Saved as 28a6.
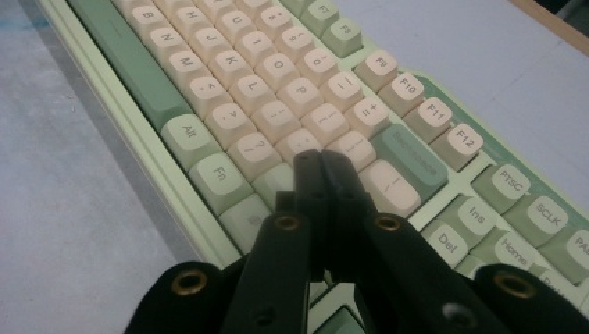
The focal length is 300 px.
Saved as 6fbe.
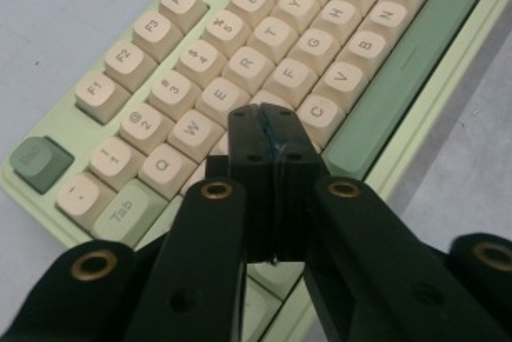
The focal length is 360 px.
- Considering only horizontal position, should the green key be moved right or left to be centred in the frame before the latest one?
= left
